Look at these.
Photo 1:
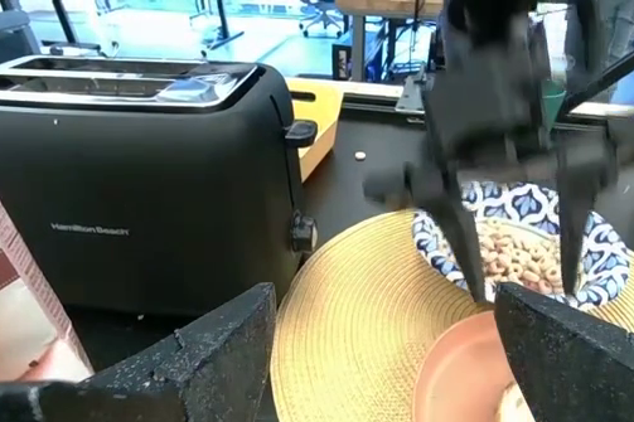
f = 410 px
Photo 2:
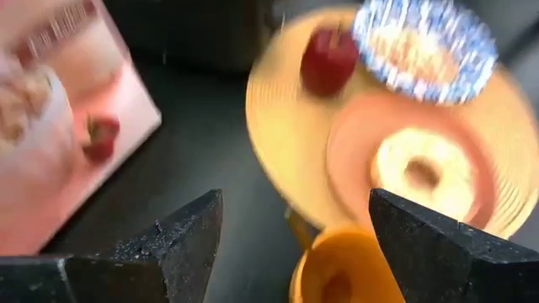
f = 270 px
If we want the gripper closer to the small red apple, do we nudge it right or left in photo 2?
right
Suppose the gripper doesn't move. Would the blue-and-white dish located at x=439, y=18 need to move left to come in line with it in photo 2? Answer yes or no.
Yes.
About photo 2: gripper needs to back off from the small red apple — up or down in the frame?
down
